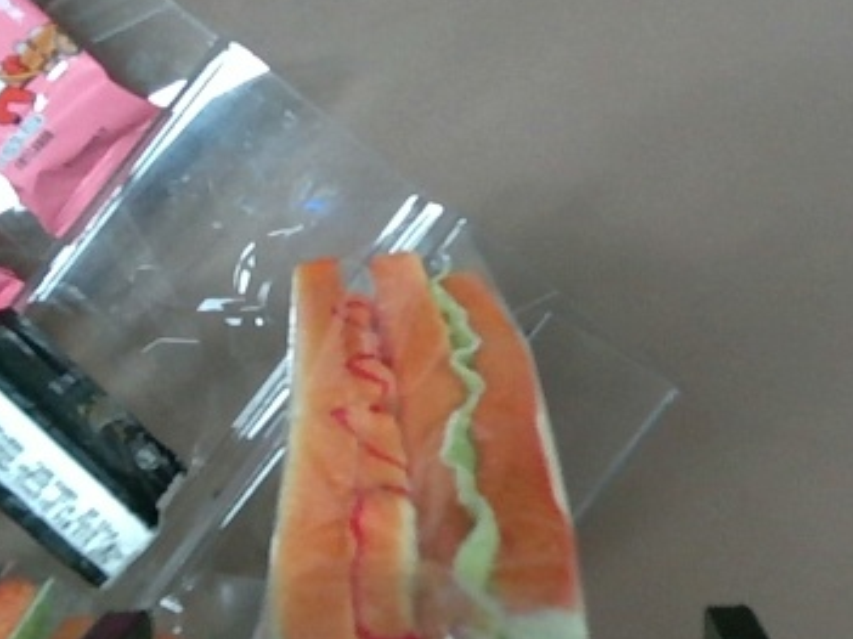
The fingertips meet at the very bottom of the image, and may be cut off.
**Question:** Looking at the wrist feed, should the fingers be moved up or down to point at the sandwich at (421, 550)?
**Answer:** up

